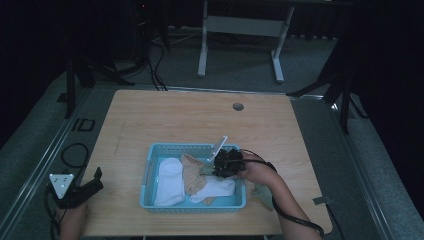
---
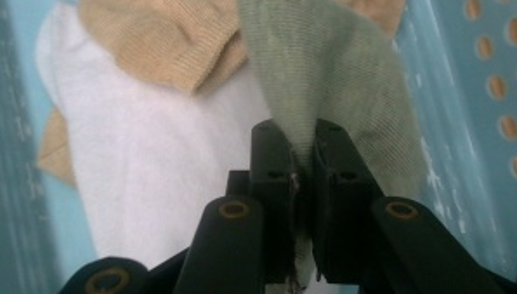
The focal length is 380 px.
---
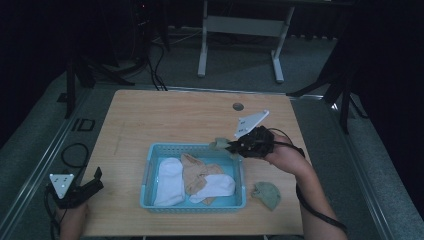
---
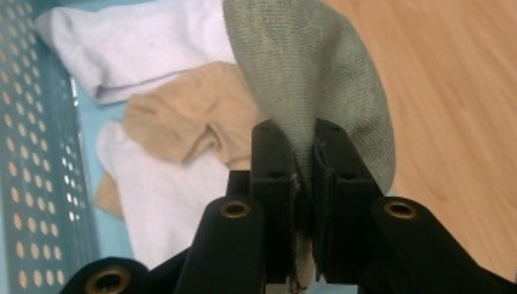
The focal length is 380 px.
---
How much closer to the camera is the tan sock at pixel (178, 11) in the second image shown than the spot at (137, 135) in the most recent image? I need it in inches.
5.5

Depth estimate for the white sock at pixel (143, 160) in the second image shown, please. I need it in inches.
4.9

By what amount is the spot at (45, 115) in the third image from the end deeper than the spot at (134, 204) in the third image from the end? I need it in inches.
1.0

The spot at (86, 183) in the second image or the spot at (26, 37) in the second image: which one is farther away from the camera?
spot at (26, 37) in the second image

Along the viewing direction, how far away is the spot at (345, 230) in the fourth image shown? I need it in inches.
3.1

